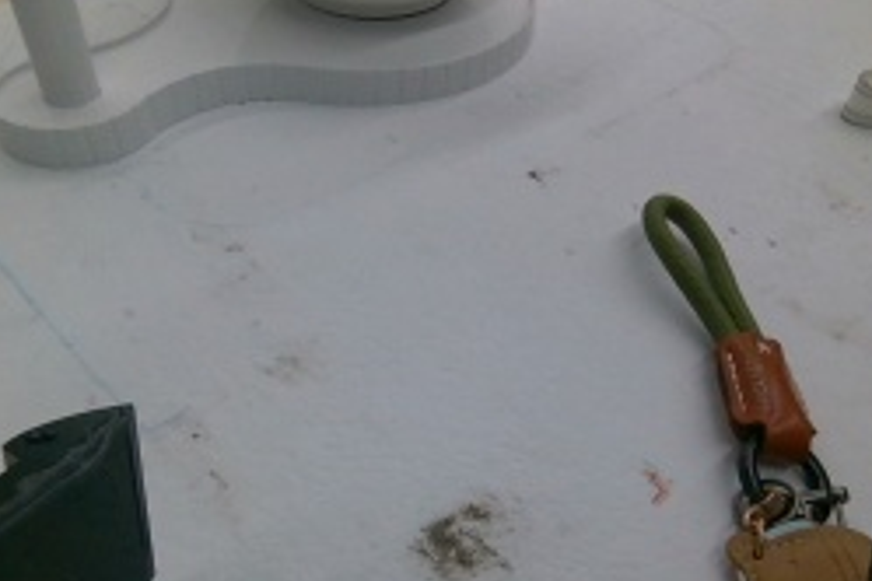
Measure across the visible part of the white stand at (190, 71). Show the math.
Physical size ≈ 19.5 cm
Edge pixels: (12, 71), (502, 71)
Size in pixels = 502 - 12 = 490 px
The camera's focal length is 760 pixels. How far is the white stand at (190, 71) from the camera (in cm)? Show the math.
Depth = focal length · physical size / size in pixels = 760 · 19.5 / 490 = 30.2 cm
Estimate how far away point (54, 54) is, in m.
0.262
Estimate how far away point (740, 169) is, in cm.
30.0
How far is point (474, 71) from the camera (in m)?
0.322
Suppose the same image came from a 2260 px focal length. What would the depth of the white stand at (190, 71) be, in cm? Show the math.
Depth = focal length · physical size / size in pixels = 2260 · 19.5 / 490 = 89.9 cm
